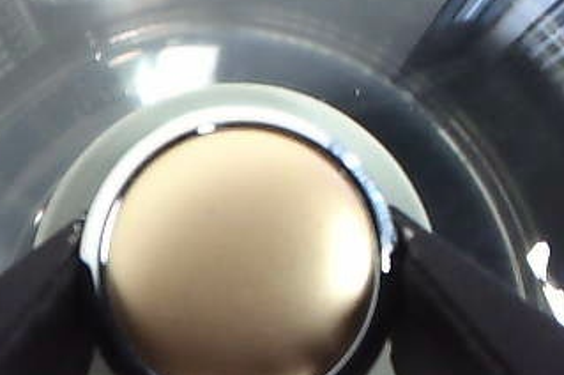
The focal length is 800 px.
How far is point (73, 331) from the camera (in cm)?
10.9
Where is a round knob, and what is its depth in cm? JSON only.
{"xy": [244, 262], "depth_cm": 10.3}
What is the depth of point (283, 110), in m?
0.110
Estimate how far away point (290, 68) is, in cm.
19.7
